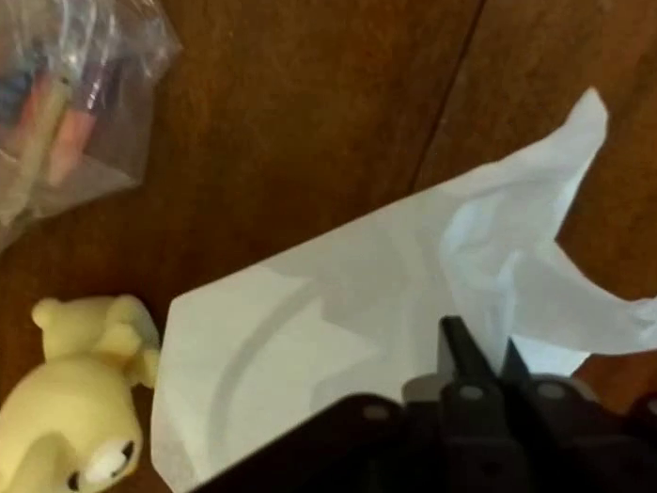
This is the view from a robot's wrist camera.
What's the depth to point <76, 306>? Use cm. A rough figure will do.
30 cm or so.

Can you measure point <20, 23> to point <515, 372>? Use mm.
My estimate is 171 mm.

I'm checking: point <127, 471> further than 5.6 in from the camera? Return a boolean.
true

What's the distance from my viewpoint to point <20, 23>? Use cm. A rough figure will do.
The depth is 21 cm.

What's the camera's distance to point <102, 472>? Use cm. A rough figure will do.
25 cm, roughly.

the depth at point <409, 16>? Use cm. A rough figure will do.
Maybe 26 cm.

